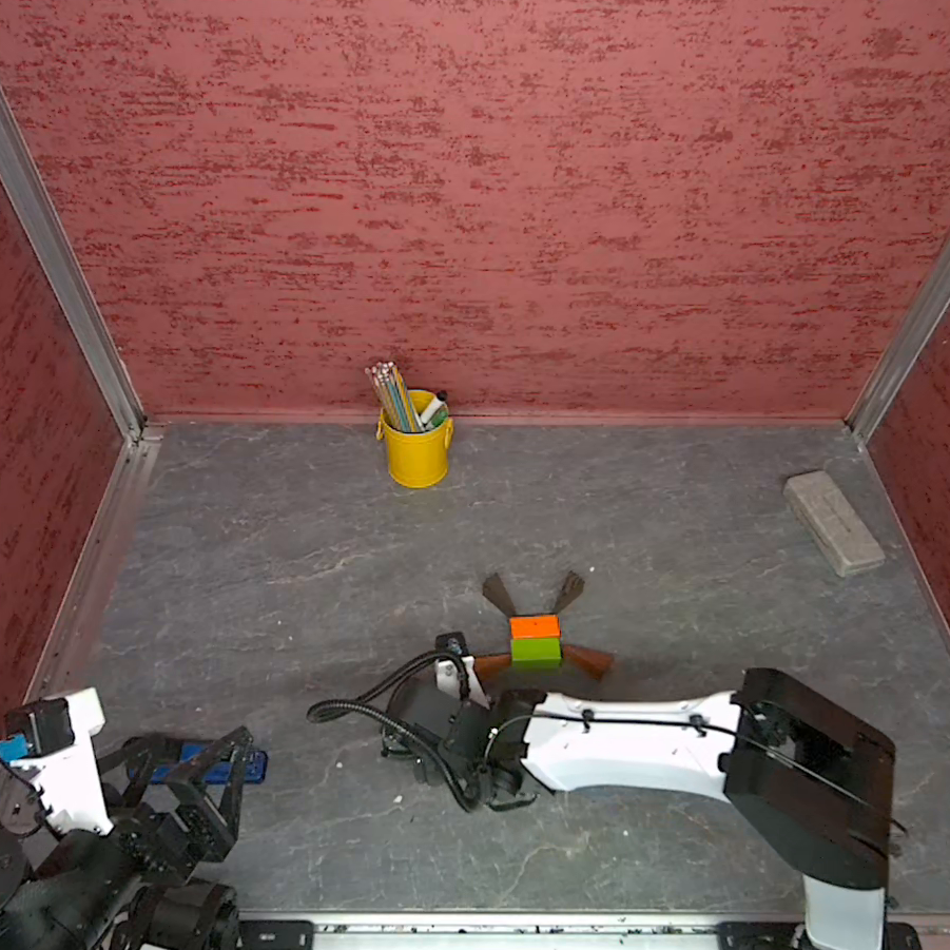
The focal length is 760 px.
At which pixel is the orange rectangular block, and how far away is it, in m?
(522, 626), 0.970 m
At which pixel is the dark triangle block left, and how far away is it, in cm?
(495, 587), 101.3 cm
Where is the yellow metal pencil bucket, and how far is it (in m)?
(418, 460), 1.119 m
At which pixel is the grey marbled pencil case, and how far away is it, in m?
(825, 511), 1.086 m
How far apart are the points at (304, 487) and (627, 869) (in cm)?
67.5
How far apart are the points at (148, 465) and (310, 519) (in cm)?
29.8
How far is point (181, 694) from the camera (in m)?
0.938
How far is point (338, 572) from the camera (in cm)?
105.3
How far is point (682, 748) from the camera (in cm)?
51.7
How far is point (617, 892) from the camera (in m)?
0.801
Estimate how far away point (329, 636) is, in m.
0.988
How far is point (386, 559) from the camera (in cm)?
107.0
